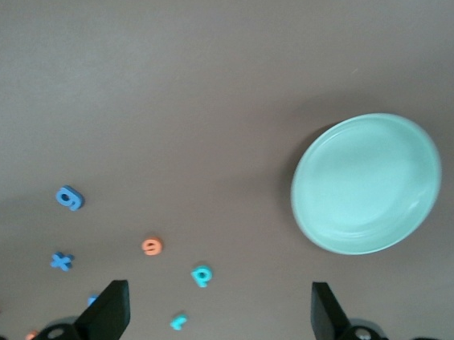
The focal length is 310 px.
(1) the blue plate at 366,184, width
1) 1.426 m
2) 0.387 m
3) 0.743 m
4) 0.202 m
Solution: 4) 0.202 m
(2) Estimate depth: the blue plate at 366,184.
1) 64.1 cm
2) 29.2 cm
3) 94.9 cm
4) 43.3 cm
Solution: 4) 43.3 cm
